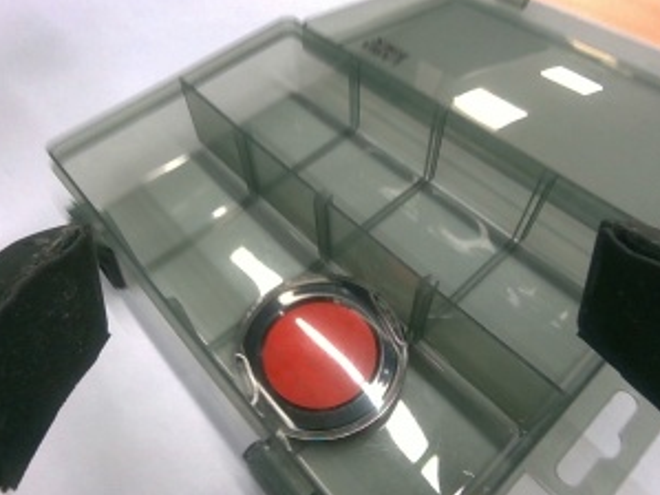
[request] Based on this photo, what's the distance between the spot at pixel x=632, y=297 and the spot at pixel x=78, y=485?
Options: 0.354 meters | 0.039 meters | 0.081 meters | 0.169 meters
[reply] 0.169 meters
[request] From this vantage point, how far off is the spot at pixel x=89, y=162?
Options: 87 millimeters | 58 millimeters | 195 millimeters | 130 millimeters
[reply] 195 millimeters
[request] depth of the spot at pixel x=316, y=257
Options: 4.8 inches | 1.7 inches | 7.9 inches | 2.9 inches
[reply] 7.9 inches
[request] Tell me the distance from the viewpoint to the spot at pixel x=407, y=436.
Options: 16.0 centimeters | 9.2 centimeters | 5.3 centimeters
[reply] 16.0 centimeters
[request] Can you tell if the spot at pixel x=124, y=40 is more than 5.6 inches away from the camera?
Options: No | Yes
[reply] Yes
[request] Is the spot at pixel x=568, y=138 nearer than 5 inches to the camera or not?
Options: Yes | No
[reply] No
